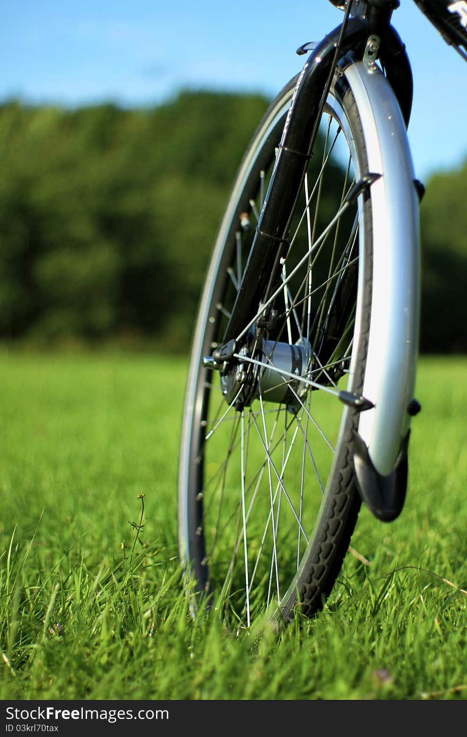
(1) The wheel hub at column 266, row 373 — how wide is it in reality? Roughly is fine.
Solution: I'd put it at 11 cm.
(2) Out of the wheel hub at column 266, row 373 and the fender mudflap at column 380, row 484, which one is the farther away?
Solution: Farther: the wheel hub
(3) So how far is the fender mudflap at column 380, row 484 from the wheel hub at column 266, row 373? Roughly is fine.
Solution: Close to 27 cm.
